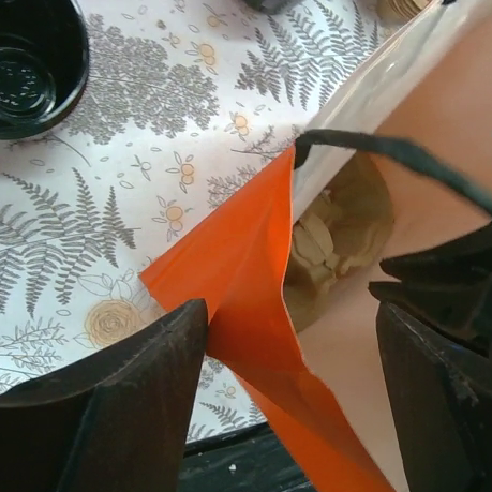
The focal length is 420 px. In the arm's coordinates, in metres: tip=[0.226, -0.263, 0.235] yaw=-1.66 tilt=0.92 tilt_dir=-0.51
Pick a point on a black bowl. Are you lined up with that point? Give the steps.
Black bowl: pixel (24, 47)
Where the gripper would land, going straight down: (169, 266)
Offset right in the image ≈ -0.093 m
Offset up in the image ≈ 0.143 m
Image right, in the arm's axes = (cos(yaw), sin(yaw)) = (cos(-1.66), sin(-1.66)) = (-0.089, -0.996)
Image up, in the arm's axes = (-sin(yaw), cos(yaw)) = (0.996, -0.089)
Move = offset right × image right + offset up × image up = -0.093 × (-0.089, -0.996) + 0.143 × (0.996, -0.089) = (0.151, 0.080) m
Target = tip + move = (0.226, -0.263) + (0.151, 0.080) = (0.377, -0.183) m
Length of the move = √(0.151² + 0.080²) = 0.171 m
Lined up (within 0.02 m)? 0.171 ≥ 0.02, so no
